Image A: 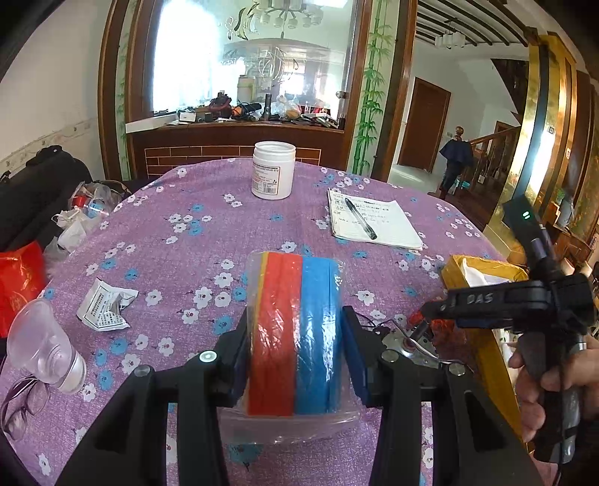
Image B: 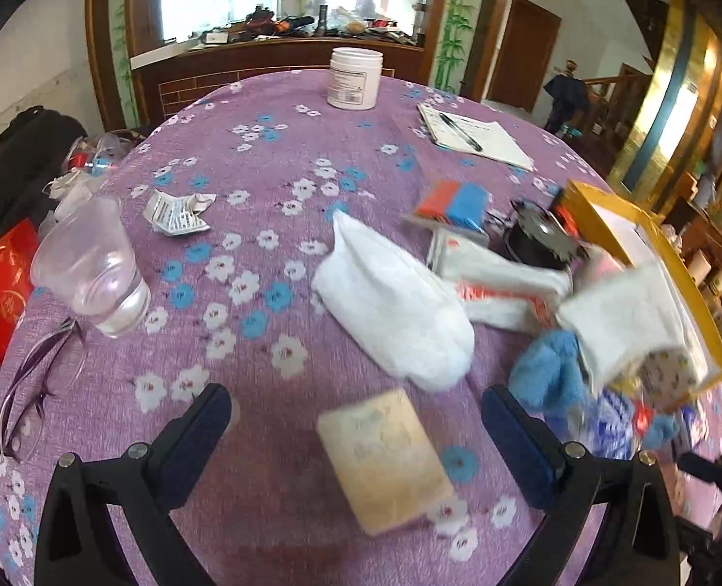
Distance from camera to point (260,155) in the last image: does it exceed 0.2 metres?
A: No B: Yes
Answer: B
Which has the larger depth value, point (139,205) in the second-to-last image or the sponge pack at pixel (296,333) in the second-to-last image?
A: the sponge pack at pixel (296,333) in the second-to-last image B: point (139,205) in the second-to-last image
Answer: B
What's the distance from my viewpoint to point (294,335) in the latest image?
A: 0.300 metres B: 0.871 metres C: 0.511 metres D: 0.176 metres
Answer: D
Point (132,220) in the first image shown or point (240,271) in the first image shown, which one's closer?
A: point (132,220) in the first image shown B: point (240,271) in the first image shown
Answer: B
